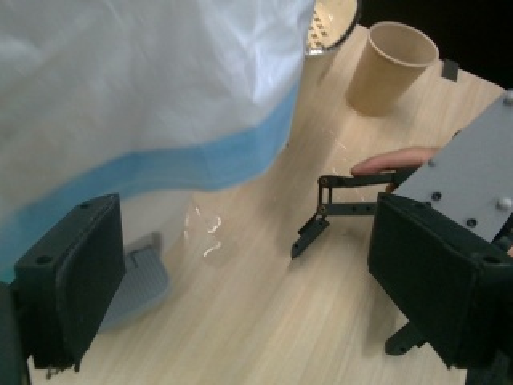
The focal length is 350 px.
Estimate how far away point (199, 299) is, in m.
0.27
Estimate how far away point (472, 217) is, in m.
0.19
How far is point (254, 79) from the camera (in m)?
0.10
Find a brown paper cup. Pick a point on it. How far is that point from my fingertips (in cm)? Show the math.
Where the fingertips would meet: pixel (241, 215), depth: about 11.4 cm
Brown paper cup: pixel (380, 92), depth: about 37.1 cm
Ahead = object depth - fingertip depth = 37.1 - 11.4 = 25.7 cm
Right of the fingertips: about 17.1 cm
Down from the fingertips: about -11.5 cm
Total distance = sqrt(ahead^2 + right^2 + down^2) = sqrt(25.7^2 + 17.1^2 + (-11.5)^2) = 32.9 cm
